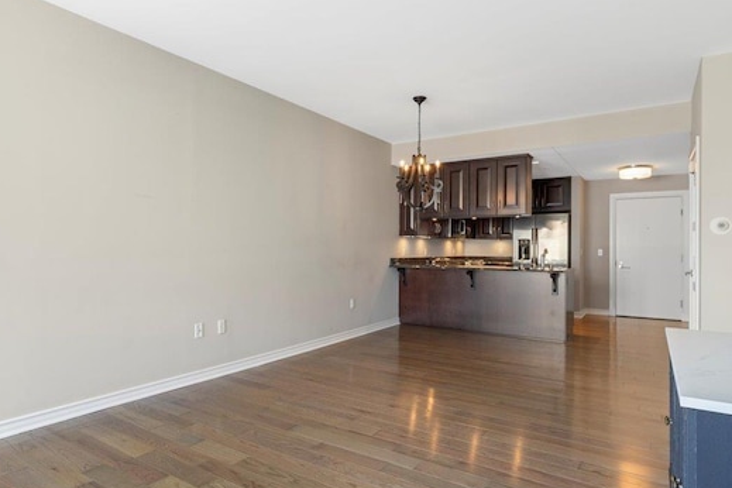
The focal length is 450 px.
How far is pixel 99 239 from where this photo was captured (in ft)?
10.2

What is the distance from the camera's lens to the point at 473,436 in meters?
2.70

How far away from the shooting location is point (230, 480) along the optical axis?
2.14 meters

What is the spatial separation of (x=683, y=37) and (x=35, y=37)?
4413mm

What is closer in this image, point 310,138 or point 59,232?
point 59,232

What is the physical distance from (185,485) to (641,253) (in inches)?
314

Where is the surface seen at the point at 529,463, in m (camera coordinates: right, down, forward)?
(0.86, 1.16, 2.37)

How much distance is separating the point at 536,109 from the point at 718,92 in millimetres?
1636

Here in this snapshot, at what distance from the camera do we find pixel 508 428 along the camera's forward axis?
2838 millimetres

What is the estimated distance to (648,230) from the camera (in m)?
7.74

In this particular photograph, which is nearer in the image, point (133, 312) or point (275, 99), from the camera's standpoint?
point (133, 312)

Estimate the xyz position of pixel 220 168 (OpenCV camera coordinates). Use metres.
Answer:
(-1.30, -0.67, 4.01)

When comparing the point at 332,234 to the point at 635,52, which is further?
the point at 332,234

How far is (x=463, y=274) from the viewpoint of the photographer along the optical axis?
6.29m

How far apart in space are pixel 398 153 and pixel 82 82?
169 inches

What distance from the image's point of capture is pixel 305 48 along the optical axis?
11.7 ft

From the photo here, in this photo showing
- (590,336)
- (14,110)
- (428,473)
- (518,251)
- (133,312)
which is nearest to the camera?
(428,473)

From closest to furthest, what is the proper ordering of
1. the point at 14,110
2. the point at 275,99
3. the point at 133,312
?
the point at 14,110 → the point at 133,312 → the point at 275,99

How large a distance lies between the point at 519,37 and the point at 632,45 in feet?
2.96

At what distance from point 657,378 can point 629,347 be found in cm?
138

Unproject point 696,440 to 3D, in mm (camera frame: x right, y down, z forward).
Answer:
(781, 468, 1080)

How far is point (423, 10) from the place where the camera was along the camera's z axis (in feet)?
9.89

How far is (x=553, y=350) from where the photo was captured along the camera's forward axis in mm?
5083
